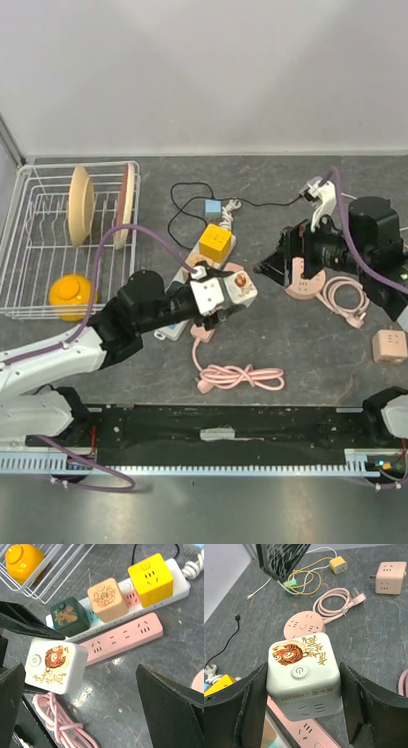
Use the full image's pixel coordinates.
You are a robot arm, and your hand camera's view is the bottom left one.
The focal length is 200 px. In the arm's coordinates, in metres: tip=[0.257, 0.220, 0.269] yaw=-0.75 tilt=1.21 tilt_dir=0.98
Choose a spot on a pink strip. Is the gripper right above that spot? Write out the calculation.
Pink strip: at (122, 638)
Where the gripper would land: (133, 691)
Offset right in the image: about -0.007 m
Offset up in the image: about 0.097 m
Image right, in the arm's axes = (cos(yaw), sin(yaw)) = (cos(-0.75), sin(-0.75)) = (0.732, -0.682)
Image up, in the arm's axes = (-sin(yaw), cos(yaw)) = (0.682, 0.732)
Move = offset right * image right + offset up * image up = -0.007 * (0.732, -0.682) + 0.097 * (0.682, 0.732) = (0.061, 0.076) m
Target = tip + move = (0.257, 0.220) + (0.061, 0.076) = (0.318, 0.296) m
Length of the move = sqrt(0.061^2 + 0.076^2) = 0.097 m
Lined up (within 0.02 m)? 0.097 >= 0.02, so no
